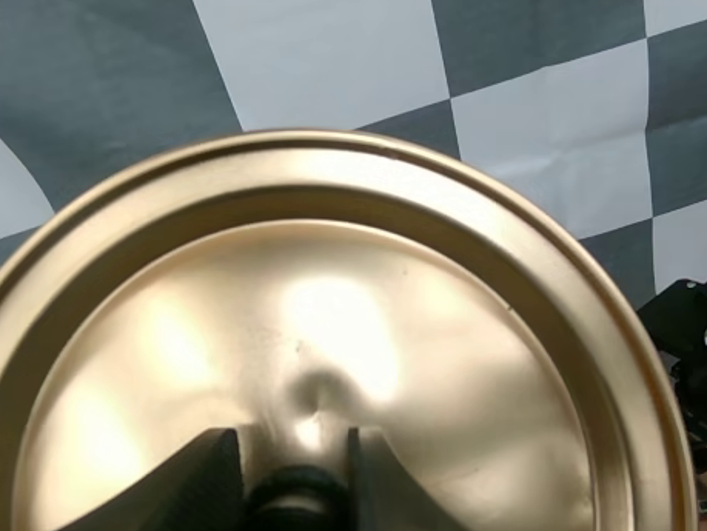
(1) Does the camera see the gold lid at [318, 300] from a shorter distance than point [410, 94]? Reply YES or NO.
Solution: YES.
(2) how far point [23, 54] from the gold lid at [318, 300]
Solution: 372 mm.
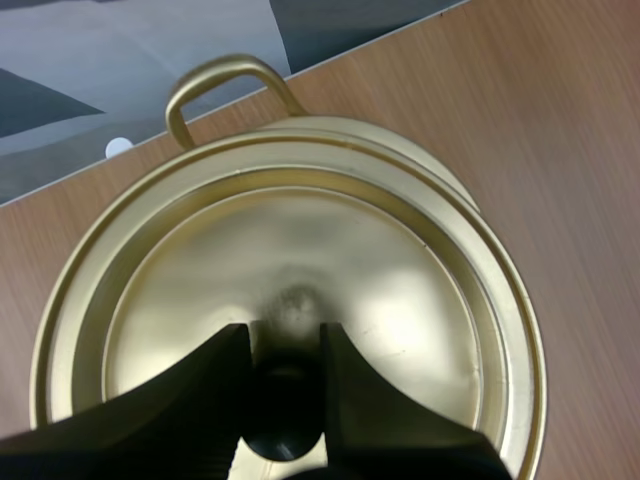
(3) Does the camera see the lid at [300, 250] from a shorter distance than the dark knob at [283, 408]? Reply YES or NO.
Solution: NO.
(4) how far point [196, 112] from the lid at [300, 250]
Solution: 155 mm.
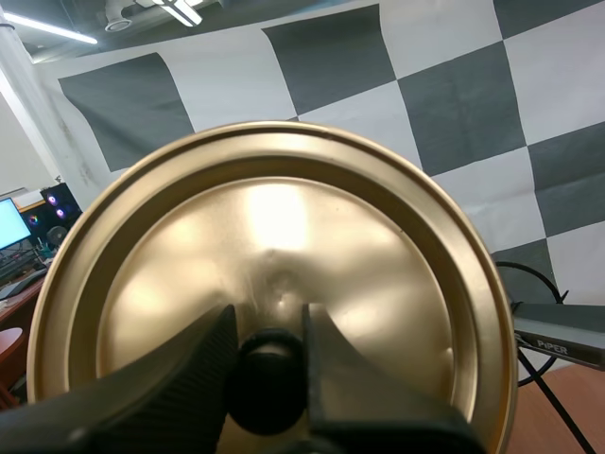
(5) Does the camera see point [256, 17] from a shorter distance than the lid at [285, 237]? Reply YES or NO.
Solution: NO.
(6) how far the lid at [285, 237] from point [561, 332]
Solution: 315 mm.
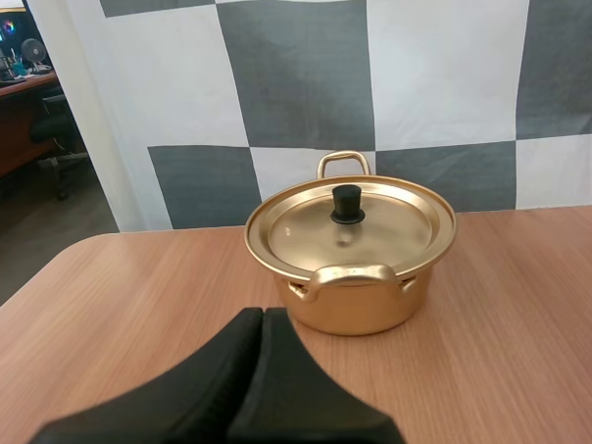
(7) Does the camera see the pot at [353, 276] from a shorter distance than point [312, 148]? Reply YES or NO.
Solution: YES.
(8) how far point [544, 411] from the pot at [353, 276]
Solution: 142 mm.
